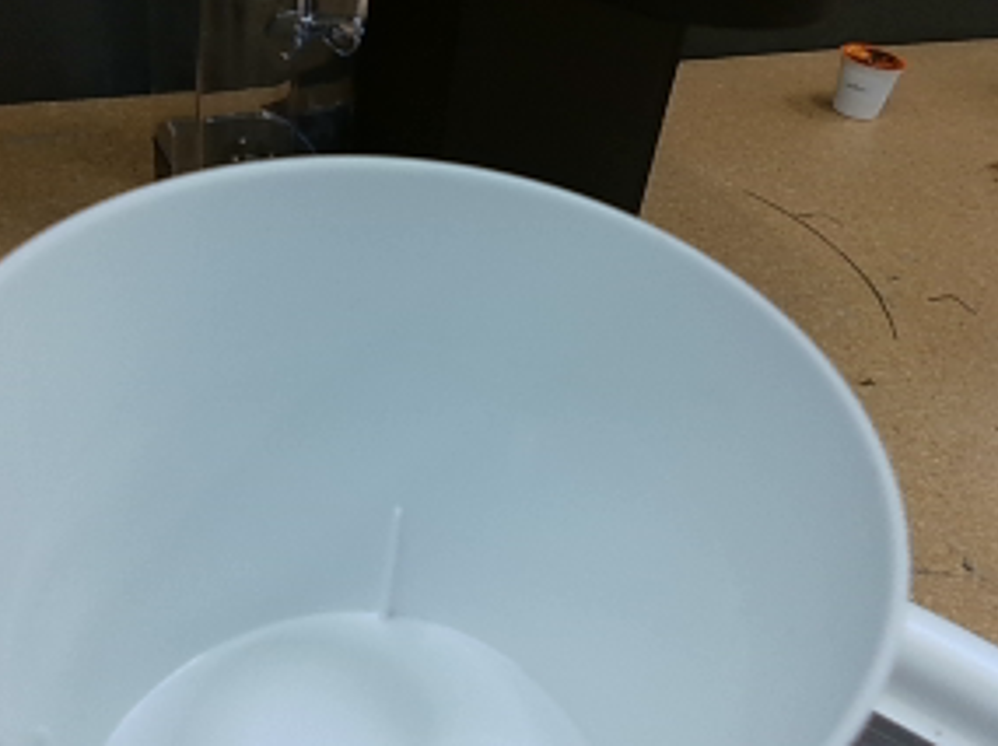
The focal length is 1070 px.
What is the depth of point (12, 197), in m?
0.56
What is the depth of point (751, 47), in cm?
89.8
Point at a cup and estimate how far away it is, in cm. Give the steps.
Pixel: (870, 71)
Edges: (844, 115), (877, 49)
Size in the image = √((877 - 844)² + (115 - 49)²) = 74 px
Physical size ≈ 5.5 cm
Depth = focal length · physical size / size in the image = 1070 · 5.5 / 74 = 79.5 cm
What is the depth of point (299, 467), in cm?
12.5
